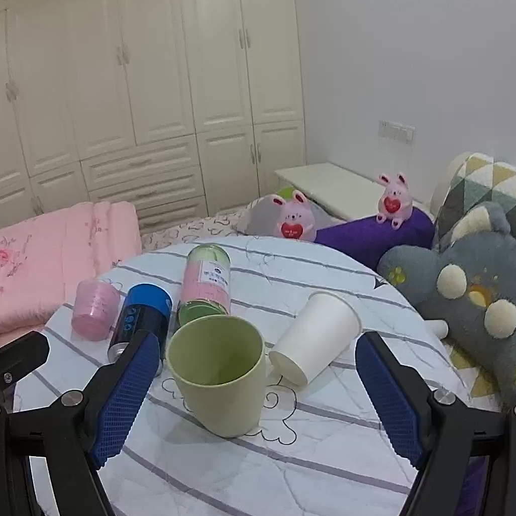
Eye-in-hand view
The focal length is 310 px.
Operator: Suppose a robot must pull the grey plush toy, not push it, so it ends up further off-centre in the image. Which side of the grey plush toy should the gripper hold, left or right?
Robot: right
Operator: As a shutter curtain closes across the frame starting from the right, which is hidden last, the grey plush toy or the white paper cup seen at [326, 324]?
Robot: the white paper cup
Operator: Swinging the camera right or left: which one points it more away from the white switch plate seen at [388, 129]?
Robot: left
